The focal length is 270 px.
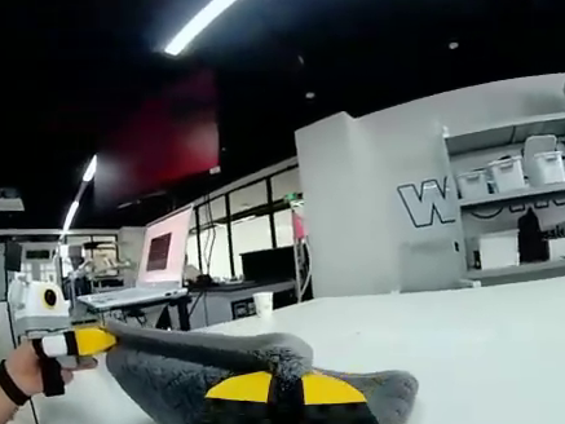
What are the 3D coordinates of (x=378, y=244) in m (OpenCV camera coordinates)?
(0.960, 0.314, 2.614)

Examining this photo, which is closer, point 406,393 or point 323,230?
point 406,393

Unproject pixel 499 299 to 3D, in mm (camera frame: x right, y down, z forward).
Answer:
(632, 225, 576)

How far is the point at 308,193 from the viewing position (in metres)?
3.03

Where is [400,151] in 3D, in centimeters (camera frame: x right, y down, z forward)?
(127.8, -68.8, 276.4)

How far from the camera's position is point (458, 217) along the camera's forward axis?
1.82 metres

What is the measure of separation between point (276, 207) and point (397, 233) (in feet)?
6.01

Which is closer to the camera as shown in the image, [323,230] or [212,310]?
[212,310]

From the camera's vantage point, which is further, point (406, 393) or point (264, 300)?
point (264, 300)

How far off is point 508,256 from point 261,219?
10.753 feet

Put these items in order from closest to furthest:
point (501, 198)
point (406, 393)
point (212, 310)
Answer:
point (406, 393) → point (501, 198) → point (212, 310)

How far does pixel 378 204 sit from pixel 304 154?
102.1 cm

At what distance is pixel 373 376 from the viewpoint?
0.26 meters

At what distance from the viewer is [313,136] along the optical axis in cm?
313.5

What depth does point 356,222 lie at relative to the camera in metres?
2.67

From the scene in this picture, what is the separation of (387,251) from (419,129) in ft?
4.54

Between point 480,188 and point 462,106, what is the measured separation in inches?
43.04

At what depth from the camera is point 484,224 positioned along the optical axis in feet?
7.07

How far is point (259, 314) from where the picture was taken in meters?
0.87

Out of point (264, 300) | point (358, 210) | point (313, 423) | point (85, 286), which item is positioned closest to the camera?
point (313, 423)

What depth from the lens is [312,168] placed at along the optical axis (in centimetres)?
307.0

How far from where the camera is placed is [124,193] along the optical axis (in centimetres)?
76.4

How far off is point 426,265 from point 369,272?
0.57m
